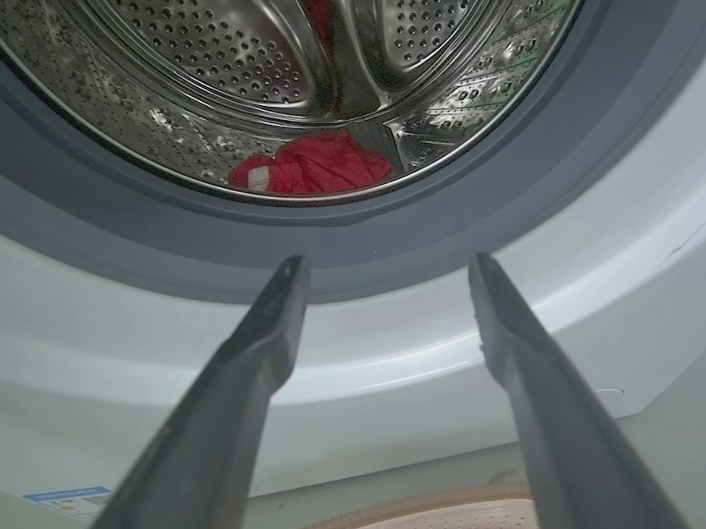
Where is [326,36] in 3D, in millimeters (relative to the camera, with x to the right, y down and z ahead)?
(-33, -283, 495)

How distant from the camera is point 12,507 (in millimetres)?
491

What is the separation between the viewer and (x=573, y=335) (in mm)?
274

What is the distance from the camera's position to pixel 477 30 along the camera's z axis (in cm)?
49.0

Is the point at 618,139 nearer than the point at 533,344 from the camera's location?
No

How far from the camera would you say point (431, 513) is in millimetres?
330

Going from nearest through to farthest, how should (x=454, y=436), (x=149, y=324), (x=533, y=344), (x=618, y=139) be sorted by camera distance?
(x=533, y=344) < (x=618, y=139) < (x=149, y=324) < (x=454, y=436)

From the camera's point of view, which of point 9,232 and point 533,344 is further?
point 9,232

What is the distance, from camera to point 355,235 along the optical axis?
0.254m

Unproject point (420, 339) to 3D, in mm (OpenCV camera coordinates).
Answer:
(48, 54, 293)

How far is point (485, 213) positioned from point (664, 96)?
3.91 inches

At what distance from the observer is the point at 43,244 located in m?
0.203

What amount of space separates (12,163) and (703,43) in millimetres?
299

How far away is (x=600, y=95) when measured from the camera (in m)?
0.178

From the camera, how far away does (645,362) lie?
338 mm

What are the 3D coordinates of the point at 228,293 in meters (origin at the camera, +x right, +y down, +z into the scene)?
(-0.070, 0.016, 0.241)

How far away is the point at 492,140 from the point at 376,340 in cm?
15.6

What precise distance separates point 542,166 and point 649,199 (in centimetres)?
7.4

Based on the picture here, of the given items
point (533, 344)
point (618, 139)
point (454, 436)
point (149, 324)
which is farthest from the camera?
point (454, 436)

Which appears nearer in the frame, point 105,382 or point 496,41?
point 105,382

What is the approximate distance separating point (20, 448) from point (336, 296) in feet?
0.858

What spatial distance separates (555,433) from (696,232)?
0.232 metres

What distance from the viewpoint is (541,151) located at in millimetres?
207
